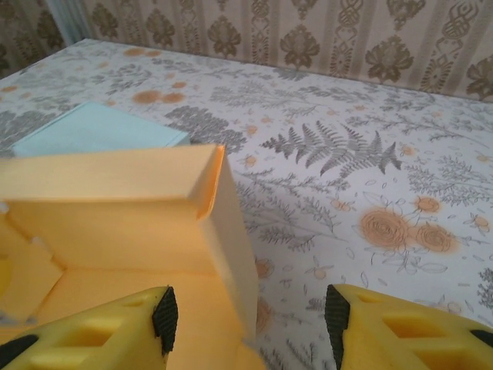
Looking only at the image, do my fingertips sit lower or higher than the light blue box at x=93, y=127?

The fingertips are lower in the image.

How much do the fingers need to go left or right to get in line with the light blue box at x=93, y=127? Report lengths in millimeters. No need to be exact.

Roughly 166 millimeters left for the light blue box at x=93, y=127.

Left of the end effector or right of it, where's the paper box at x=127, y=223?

Going by the photo, left.

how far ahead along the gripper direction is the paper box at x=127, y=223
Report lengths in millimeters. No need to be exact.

About 68 millimeters, forward only.

